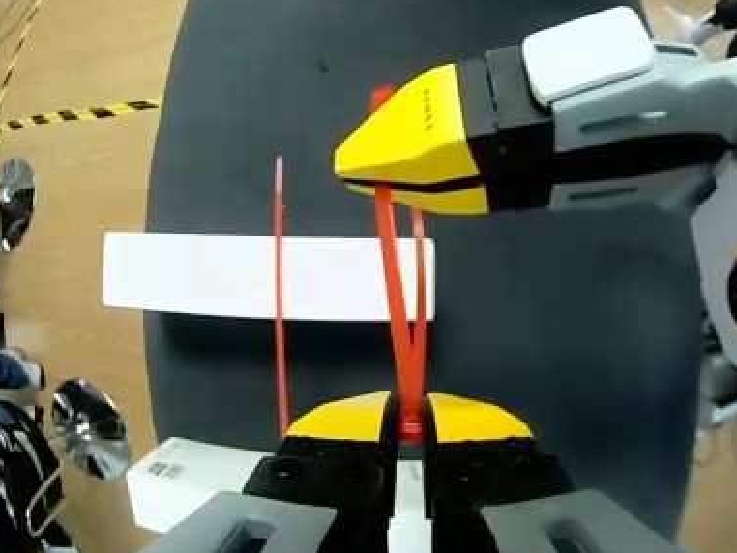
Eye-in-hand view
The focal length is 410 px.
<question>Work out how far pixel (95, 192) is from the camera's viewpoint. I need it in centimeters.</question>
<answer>117.8 centimeters</answer>
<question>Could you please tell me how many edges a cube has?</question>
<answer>Twelve edges</answer>
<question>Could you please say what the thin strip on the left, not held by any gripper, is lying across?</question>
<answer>The long white box-like object</answer>
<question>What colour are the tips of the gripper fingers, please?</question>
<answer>Yellow and black</answer>
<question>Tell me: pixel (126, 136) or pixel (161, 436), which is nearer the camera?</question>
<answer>Pixel (161, 436)</answer>
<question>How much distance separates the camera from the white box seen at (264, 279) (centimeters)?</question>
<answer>30.3 centimeters</answer>
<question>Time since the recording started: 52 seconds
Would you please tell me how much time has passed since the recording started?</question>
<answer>It has been 52 seconds since the recording started.</answer>
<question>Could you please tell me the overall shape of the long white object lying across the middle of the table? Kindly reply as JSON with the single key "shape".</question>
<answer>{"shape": "rectangular"}</answer>
